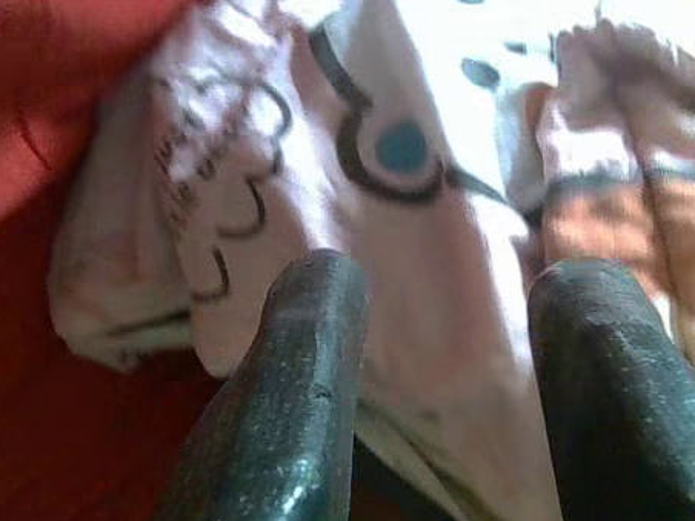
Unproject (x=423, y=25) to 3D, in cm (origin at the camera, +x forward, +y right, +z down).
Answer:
(29.0, 3.6, -11.1)

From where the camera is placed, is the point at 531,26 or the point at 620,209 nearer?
the point at 620,209

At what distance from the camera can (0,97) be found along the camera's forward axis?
28.1 centimetres

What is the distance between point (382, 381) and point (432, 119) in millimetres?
122

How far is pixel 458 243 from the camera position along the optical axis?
25.6 cm

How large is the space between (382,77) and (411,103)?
0.076ft

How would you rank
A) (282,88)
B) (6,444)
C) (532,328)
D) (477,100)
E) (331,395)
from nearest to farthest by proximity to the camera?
(331,395) → (532,328) → (477,100) → (282,88) → (6,444)

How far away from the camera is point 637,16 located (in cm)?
26.3

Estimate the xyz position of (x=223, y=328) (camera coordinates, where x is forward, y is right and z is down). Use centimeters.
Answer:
(32.6, -6.3, 3.5)

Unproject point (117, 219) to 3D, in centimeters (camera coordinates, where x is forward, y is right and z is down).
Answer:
(39.6, -14.1, -2.5)

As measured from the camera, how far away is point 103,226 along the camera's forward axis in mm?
399

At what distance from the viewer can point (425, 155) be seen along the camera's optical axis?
10.68 inches

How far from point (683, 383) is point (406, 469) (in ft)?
1.145

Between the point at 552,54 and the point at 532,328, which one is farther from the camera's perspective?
the point at 552,54

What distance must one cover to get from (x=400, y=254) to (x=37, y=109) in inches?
7.95

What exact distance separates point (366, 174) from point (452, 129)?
0.148ft

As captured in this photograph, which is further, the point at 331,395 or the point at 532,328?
the point at 532,328

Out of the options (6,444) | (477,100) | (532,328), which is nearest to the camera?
(532,328)

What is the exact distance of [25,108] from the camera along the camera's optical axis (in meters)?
0.313

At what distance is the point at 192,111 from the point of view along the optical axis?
1.097 ft

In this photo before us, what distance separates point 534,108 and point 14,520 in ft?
1.523

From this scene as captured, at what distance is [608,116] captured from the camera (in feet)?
0.882

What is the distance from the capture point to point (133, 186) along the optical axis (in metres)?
0.390
